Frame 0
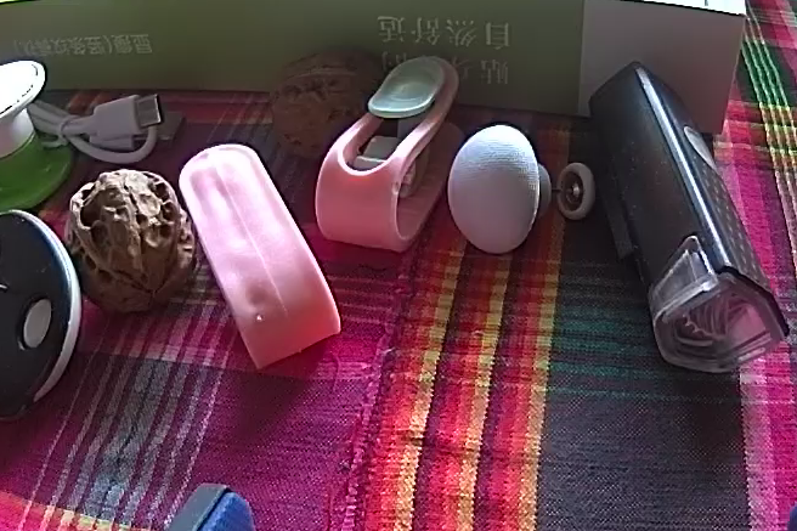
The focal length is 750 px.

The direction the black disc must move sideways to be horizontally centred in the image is right.
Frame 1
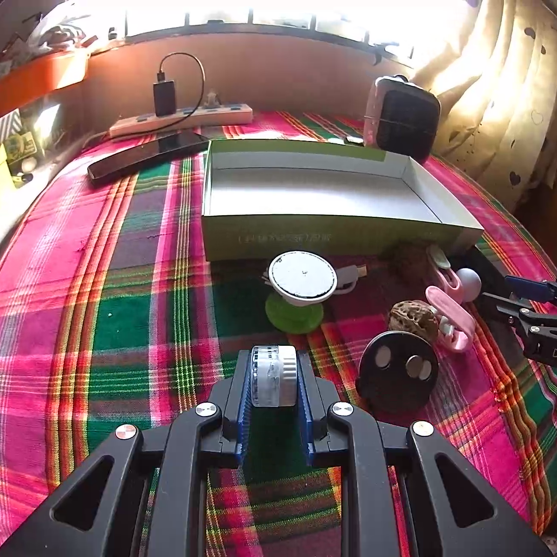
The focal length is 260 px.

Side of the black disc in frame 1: right.
